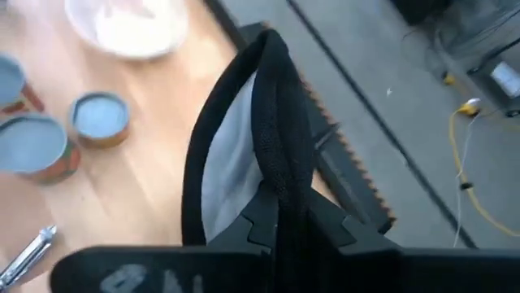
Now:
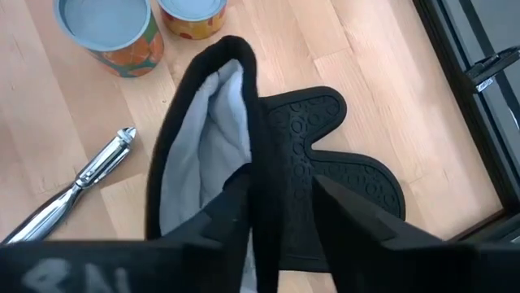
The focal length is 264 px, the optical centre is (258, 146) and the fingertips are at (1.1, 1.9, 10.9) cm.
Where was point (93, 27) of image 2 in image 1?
[20, 155]
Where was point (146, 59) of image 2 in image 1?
[65, 170]
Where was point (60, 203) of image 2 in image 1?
out of view
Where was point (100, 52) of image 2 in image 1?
[27, 173]
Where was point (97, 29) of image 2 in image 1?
[23, 156]
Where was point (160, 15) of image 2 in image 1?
[76, 137]
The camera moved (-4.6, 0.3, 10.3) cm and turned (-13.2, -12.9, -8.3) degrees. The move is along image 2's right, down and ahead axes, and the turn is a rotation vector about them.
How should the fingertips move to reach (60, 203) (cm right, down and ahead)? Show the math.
Match in image 1: out of view, so can't triangulate
Estimated depth ~ 20.9 cm
Right of the camera ~ -15.9 cm
Down from the camera ~ 4.6 cm
From the fingertips = (right, down, depth) - fingertips = (-15.9, 4.6, 20.9) - (1.1, 1.9, 10.9) = (-17.0, 2.7, 10.0) cm
If I closed now, would that point be between the fingertips? no
